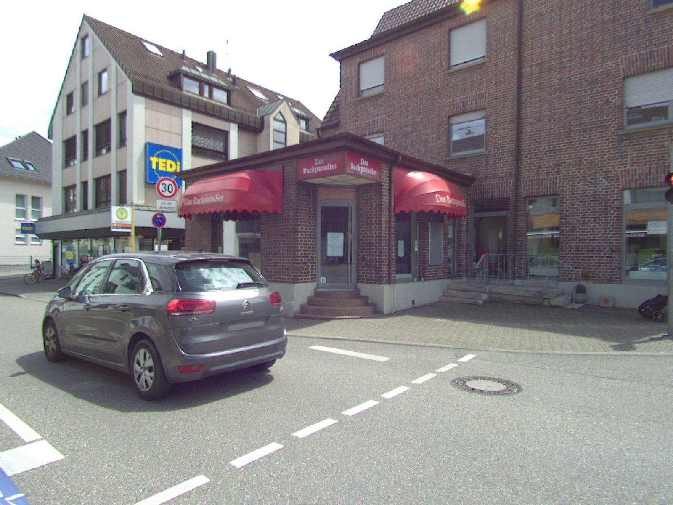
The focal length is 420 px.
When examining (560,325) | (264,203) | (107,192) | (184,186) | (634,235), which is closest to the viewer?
(560,325)

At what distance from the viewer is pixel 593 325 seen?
29.3ft

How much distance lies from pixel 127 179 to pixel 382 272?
1650cm

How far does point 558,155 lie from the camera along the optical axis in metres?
12.6

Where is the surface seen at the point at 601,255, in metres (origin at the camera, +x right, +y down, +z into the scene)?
(7.25, 0.09, 11.93)

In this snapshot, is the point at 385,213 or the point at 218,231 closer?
the point at 385,213

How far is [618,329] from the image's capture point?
8.49 meters

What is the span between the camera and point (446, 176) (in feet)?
42.3

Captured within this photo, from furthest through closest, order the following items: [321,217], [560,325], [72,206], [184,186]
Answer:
[72,206], [184,186], [321,217], [560,325]

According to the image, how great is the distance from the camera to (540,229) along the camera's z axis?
16328 mm

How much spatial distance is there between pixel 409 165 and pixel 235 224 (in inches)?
234

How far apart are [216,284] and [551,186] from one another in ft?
38.3

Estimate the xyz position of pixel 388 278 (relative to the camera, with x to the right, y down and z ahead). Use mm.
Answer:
(1303, 631, 10589)

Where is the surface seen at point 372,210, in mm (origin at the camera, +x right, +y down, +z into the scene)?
(883, -1019, 10505)

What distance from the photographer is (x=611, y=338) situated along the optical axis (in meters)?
7.71

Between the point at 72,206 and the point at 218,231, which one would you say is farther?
the point at 72,206

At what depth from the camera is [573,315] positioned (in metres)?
10.1

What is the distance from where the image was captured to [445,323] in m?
9.15

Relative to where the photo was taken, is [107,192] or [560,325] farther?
[107,192]

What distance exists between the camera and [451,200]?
11.1 metres

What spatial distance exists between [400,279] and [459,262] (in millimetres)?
3612

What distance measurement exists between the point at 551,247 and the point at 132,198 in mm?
19073

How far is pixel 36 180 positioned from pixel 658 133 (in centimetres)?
4216
